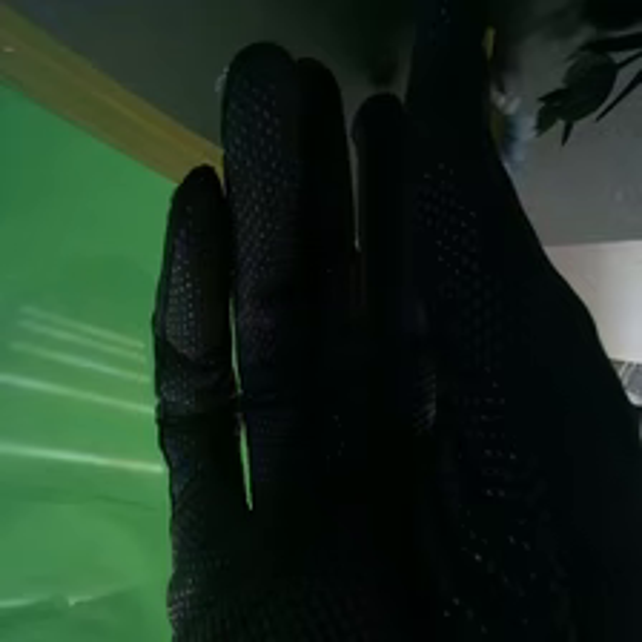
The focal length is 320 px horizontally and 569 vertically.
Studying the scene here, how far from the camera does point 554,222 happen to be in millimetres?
173

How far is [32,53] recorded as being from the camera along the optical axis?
210 mm

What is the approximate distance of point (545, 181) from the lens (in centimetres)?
15.6

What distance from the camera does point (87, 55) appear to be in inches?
7.76

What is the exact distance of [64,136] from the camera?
28.6 cm

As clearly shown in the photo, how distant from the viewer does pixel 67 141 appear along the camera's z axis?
0.943 ft

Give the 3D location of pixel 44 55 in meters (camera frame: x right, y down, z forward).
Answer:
(-0.182, -0.096, 0.209)

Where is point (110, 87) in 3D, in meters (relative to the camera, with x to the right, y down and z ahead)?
(-0.144, -0.088, 0.217)

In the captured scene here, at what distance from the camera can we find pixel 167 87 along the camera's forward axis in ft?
0.644

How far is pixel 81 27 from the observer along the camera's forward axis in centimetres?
17.8

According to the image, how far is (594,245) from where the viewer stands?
7.12 inches
